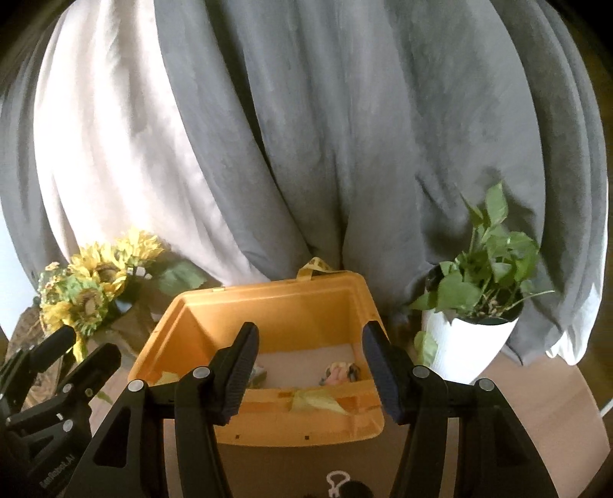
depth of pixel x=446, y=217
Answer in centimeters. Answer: 32.5cm
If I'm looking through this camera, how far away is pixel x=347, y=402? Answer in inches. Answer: 6.5in
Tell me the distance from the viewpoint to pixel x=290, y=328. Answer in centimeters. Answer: 35.8cm
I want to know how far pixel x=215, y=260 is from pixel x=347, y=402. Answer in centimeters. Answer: 32.0cm
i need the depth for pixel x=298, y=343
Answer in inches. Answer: 14.7in
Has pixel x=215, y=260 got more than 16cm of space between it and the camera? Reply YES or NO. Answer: YES
